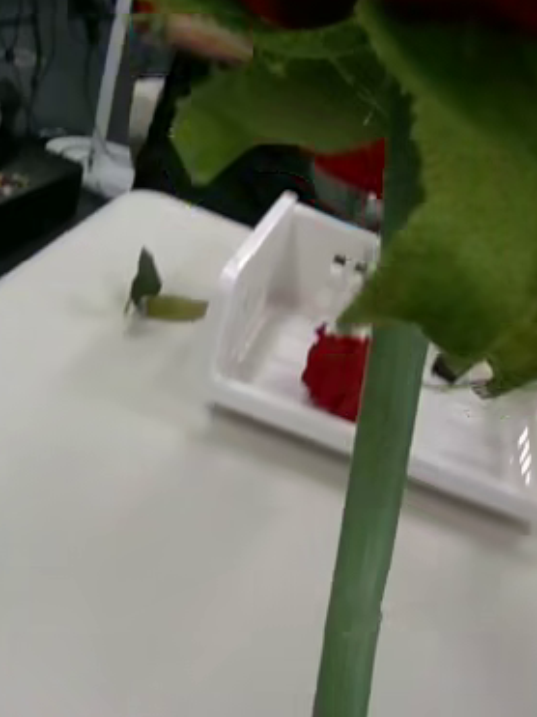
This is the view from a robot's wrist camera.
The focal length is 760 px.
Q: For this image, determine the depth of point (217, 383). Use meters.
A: 0.642
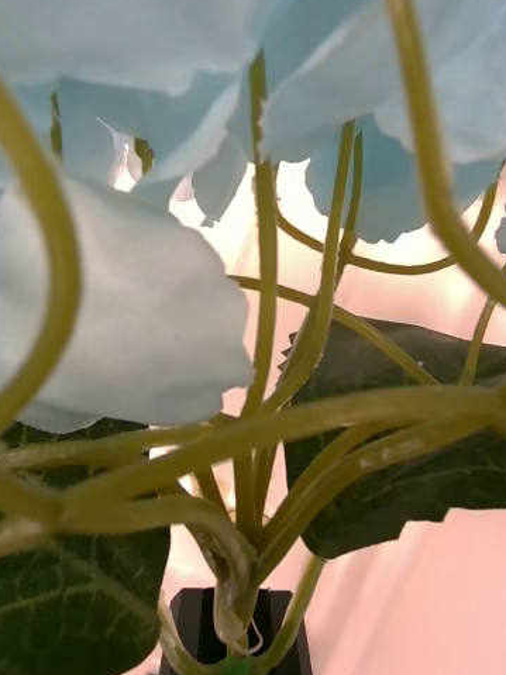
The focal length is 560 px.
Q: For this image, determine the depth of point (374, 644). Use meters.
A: 0.310
